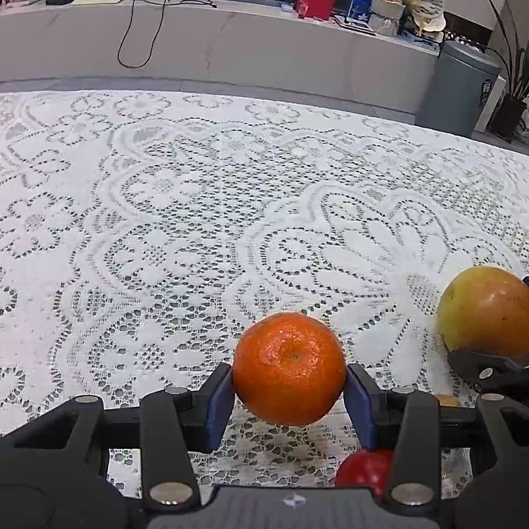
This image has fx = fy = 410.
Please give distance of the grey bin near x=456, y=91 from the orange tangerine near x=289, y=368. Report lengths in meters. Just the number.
1.61

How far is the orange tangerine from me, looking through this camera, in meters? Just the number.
0.13

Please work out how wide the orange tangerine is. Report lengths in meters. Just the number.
0.04

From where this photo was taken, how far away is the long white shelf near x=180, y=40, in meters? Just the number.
1.32

